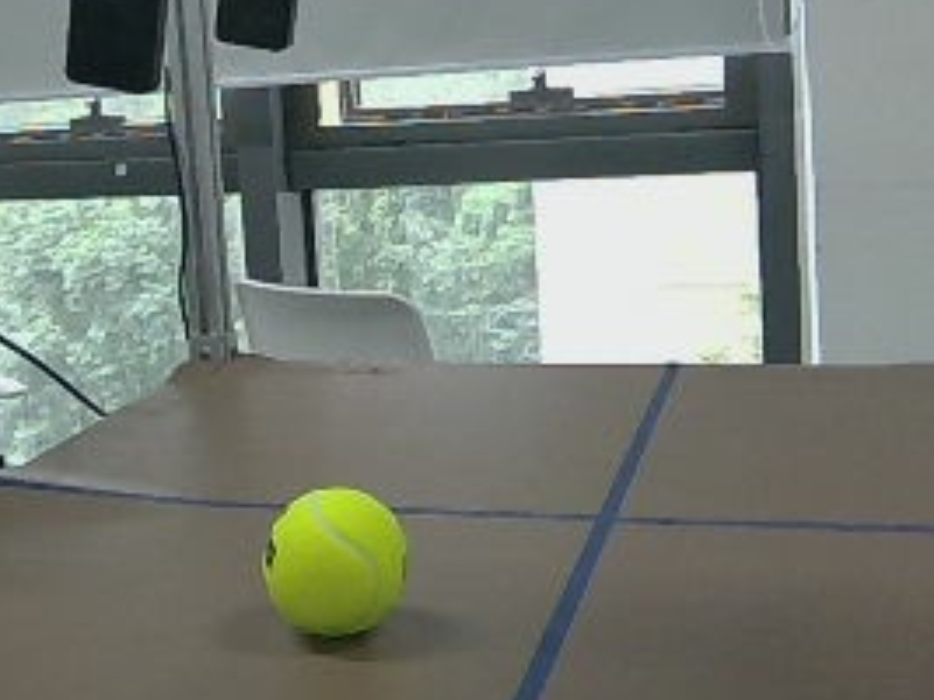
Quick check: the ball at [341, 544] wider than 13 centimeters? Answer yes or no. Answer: No.
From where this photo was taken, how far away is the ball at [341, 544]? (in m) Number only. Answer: 0.735
